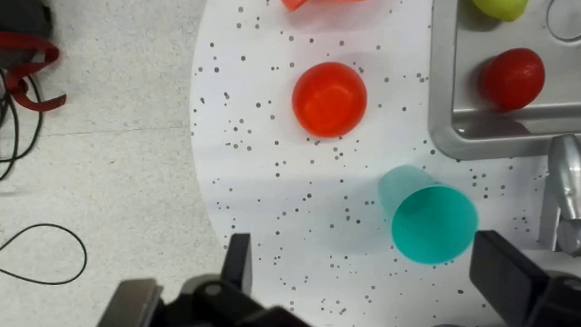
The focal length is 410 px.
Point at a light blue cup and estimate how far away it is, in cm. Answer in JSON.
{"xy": [431, 215], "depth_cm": 22.3}
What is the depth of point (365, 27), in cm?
25.8
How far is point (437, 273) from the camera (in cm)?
30.5
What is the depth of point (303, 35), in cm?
26.1
